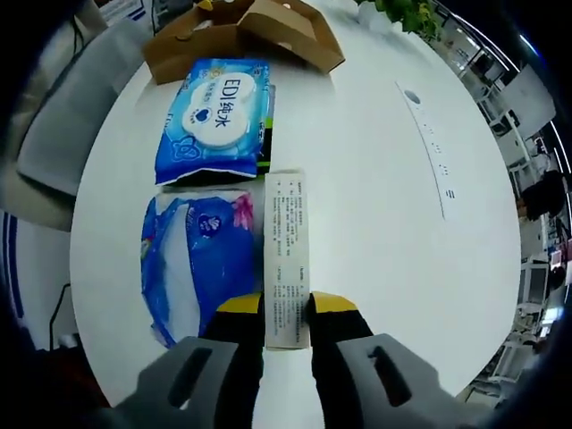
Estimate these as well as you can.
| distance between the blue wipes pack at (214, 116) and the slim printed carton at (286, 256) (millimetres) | 151 |
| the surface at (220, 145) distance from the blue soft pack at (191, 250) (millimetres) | 99 |
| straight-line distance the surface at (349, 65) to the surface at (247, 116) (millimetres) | 264 |
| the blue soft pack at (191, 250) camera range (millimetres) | 106 |
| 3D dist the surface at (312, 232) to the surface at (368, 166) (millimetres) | 108 |
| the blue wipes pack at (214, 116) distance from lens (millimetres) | 163 |
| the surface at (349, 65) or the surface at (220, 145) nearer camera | surface at (220, 145) |
